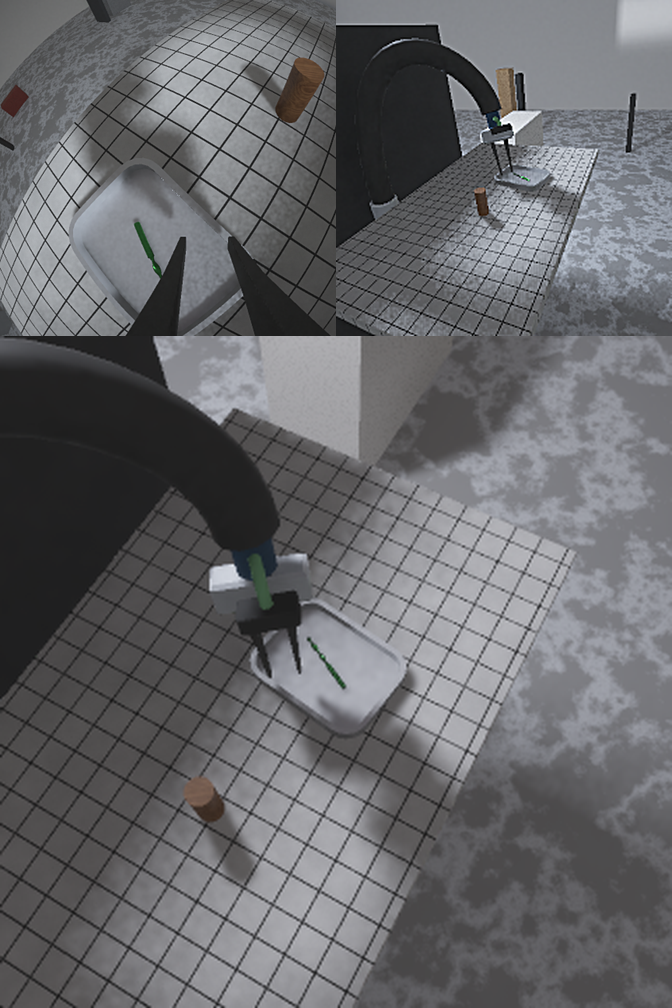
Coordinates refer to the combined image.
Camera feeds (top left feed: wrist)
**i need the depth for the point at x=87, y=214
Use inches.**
8.2 inches

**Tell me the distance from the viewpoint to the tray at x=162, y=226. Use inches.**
7.5 inches

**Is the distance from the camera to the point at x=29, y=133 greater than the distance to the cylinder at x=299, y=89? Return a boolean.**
true

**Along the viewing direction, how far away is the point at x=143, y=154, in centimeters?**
22.7 centimeters

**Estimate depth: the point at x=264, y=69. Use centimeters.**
23.4 centimeters

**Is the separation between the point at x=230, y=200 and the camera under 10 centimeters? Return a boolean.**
false

